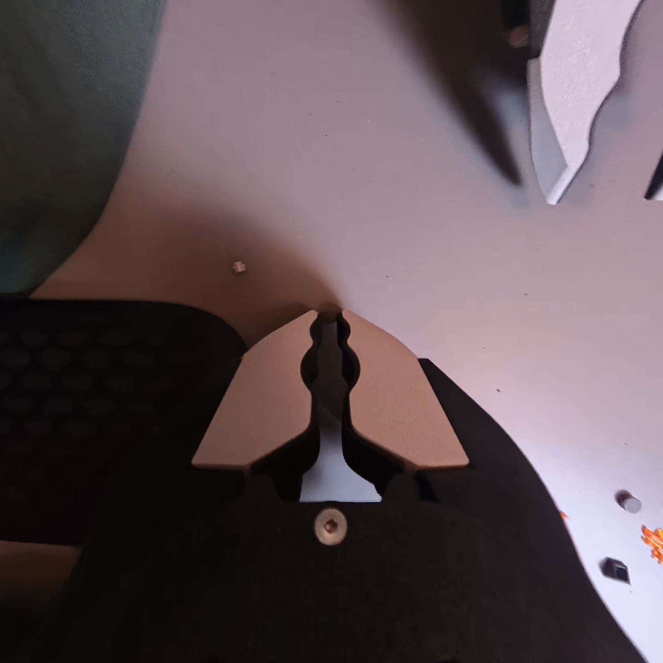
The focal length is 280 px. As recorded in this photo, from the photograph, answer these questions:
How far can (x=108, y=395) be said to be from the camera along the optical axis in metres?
0.138

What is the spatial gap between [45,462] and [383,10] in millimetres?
288

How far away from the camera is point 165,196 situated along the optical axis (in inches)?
6.06

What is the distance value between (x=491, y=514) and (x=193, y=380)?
128mm

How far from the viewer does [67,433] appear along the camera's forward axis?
139 millimetres

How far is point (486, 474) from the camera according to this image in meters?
0.061

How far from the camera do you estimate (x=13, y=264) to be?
0.144 meters

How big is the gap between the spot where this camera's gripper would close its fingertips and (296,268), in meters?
0.032

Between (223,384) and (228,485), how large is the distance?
0.107 feet

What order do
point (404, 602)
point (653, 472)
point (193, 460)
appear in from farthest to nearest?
1. point (653, 472)
2. point (193, 460)
3. point (404, 602)

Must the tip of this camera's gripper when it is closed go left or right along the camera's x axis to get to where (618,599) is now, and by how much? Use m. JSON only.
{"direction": "right", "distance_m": 0.142}

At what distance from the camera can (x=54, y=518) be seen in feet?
0.458

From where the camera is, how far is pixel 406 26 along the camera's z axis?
142 millimetres

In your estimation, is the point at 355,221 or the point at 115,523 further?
the point at 355,221

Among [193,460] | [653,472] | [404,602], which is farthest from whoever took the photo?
[653,472]

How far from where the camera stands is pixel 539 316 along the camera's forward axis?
13.9 cm

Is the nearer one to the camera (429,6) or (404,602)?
(404,602)

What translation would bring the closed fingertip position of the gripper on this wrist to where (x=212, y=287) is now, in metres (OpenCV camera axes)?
(-0.065, -0.016, 0.008)

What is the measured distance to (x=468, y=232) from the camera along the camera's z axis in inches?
5.56

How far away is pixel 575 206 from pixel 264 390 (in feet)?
0.554

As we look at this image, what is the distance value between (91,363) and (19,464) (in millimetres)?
66

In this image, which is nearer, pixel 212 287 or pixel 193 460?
pixel 193 460

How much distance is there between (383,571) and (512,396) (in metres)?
0.127

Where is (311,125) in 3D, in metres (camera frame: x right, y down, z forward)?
(-0.010, -0.109, 0.147)

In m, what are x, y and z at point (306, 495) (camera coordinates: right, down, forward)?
(-0.013, 0.088, 0.150)

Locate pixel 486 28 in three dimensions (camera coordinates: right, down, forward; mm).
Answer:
(77, -151, 139)

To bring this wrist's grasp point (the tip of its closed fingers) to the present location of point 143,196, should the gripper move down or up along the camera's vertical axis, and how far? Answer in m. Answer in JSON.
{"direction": "up", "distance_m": 0.067}
